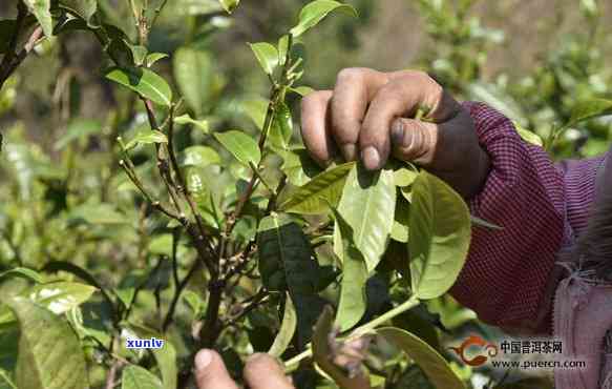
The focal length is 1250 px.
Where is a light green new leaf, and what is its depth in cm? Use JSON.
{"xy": [437, 236], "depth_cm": 66.5}
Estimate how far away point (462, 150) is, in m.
0.789
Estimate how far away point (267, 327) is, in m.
0.816
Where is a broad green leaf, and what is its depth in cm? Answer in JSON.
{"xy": [290, 267], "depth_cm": 73.6}
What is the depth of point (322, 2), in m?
0.775
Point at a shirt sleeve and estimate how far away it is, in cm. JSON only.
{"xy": [523, 226], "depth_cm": 84.5}
